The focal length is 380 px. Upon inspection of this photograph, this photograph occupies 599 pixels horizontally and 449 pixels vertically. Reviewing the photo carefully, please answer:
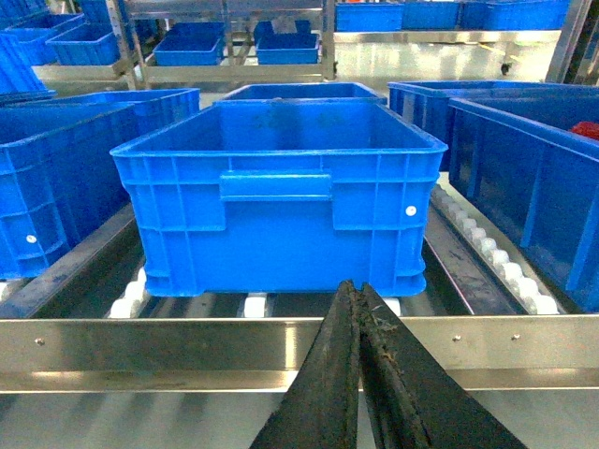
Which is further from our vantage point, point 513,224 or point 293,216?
point 513,224

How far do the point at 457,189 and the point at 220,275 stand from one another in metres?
0.532

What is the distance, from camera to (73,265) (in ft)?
1.433

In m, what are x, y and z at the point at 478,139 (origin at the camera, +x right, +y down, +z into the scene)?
(0.292, -0.158, 0.627)

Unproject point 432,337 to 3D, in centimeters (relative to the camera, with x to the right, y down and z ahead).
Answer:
(12.1, 9.9, 35.4)

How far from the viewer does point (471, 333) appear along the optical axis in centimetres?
35.2

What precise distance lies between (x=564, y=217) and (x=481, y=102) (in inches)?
15.83

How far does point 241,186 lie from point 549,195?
363 millimetres

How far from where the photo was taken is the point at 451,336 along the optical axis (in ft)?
1.160

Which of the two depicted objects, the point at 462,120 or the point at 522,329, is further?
the point at 462,120

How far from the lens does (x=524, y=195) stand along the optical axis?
499mm

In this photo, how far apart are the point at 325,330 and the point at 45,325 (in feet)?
1.229

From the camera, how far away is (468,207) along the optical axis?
27.65 inches

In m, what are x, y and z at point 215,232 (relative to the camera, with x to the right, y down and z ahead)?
(-0.088, -0.001, 0.371)

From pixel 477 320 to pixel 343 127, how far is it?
0.481 meters

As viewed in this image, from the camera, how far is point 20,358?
14.49 inches

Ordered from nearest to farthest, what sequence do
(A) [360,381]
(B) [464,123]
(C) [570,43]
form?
1. (A) [360,381]
2. (B) [464,123]
3. (C) [570,43]

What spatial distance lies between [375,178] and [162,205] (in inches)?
8.01

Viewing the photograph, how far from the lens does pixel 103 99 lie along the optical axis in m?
1.065

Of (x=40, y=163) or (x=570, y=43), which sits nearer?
(x=40, y=163)

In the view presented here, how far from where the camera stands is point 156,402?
668mm

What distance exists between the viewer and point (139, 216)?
371 millimetres

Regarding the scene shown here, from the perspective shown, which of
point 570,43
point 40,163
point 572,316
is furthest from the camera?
point 570,43
